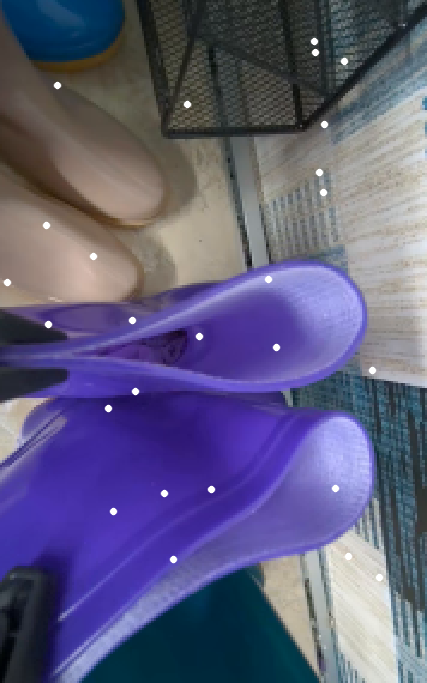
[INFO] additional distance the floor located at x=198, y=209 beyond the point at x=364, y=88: 11.6 cm
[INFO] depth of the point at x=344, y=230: 29.9 cm
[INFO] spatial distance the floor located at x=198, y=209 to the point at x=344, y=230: 14.6 cm
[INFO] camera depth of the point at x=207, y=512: 10.0 cm
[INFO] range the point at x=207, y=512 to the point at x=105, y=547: 3.4 cm
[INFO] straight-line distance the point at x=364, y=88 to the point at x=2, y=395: 30.2 cm
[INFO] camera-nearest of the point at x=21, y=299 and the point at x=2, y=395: The point at x=2, y=395
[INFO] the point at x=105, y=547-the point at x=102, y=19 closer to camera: The point at x=105, y=547
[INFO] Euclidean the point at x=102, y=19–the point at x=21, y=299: 23.8 cm
